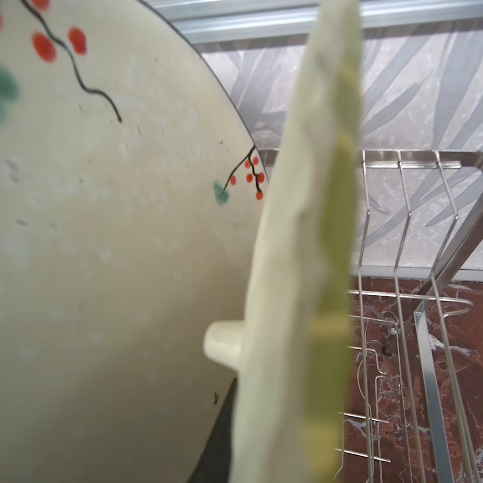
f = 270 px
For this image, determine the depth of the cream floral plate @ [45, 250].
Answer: Approximately 0.070 m
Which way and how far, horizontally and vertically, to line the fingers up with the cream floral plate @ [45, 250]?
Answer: Left by 0.056 m; up by 0.054 m
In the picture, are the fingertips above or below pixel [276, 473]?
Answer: Above
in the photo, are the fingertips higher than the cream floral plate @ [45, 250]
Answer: No
